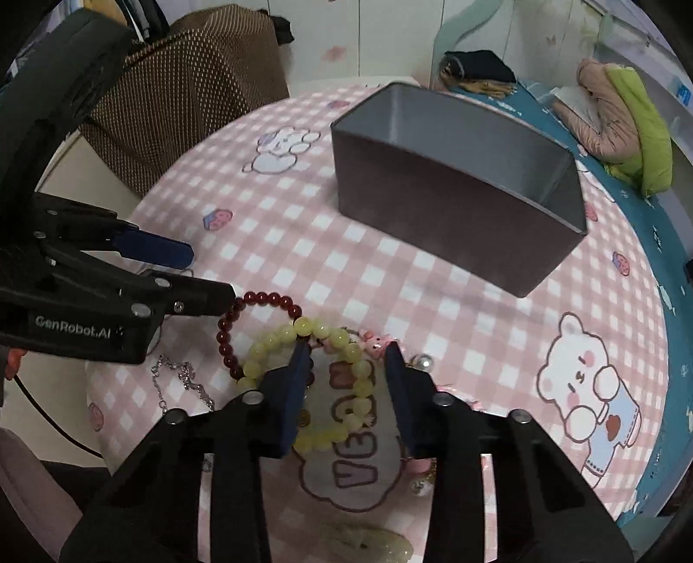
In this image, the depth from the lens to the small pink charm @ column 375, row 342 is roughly 13.8 centimetres.
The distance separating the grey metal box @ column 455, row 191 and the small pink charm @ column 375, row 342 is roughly 8.6 centimetres.
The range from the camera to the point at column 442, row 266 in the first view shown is 15.8 centimetres.
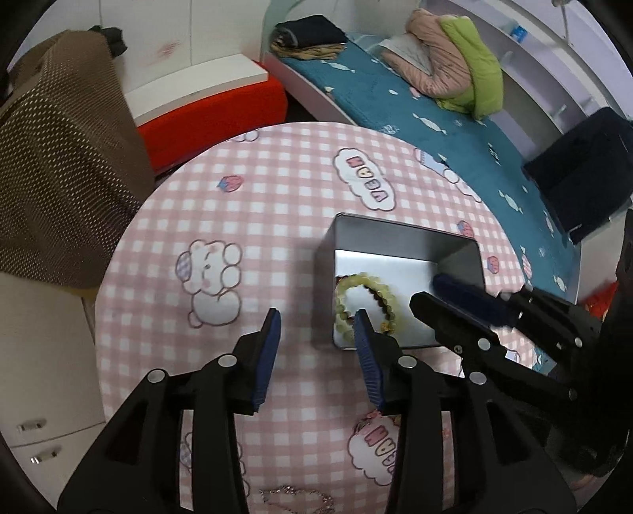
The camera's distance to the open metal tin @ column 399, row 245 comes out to 21.4 centimetres.
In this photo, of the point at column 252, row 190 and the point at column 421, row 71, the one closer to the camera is the point at column 252, row 190.
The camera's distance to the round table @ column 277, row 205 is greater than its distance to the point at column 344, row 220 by 6.1 centimetres.
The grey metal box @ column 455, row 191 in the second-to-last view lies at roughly 11.4 centimetres from the camera.
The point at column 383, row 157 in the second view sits 29.6 centimetres from the camera.
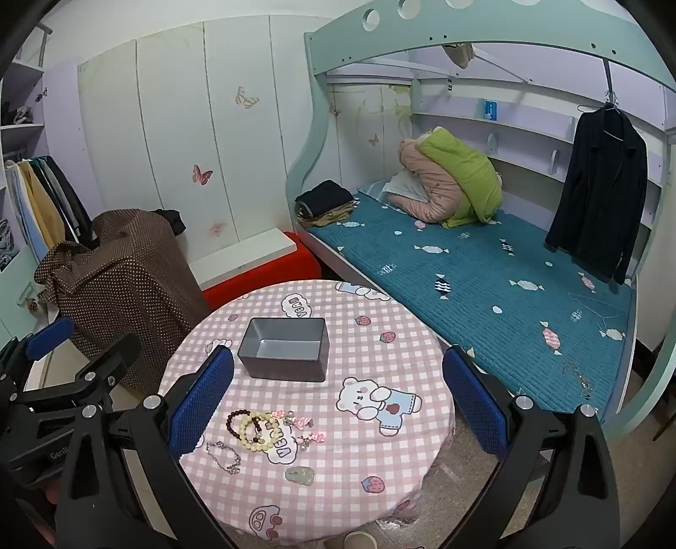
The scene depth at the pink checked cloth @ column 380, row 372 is 42.7 centimetres.
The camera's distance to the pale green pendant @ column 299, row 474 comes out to 28.8 centimetres.
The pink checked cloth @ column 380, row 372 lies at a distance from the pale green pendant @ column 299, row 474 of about 22.2 centimetres.
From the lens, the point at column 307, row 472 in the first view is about 10.8 centimetres away.
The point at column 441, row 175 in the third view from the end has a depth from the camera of 11.2 centimetres.
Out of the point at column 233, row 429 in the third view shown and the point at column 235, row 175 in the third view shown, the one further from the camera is the point at column 235, row 175 in the third view shown.
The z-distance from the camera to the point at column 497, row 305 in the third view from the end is 14.3 centimetres.
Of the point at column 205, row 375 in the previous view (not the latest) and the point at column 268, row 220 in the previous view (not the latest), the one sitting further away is the point at column 268, row 220 in the previous view (not the latest).
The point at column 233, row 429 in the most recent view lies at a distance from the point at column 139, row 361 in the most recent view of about 71.1 centimetres.
